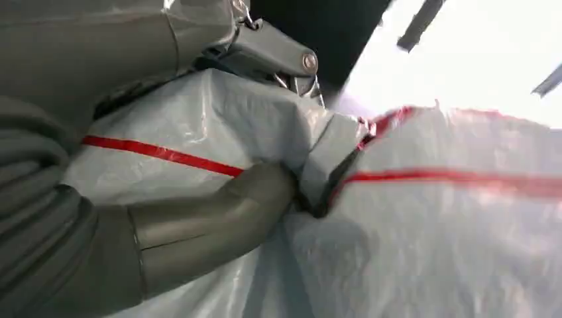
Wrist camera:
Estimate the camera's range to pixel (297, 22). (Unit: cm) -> 29.7
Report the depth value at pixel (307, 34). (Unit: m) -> 0.302
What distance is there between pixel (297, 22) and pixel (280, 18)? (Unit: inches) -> 0.7
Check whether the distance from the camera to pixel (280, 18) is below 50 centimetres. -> Yes.
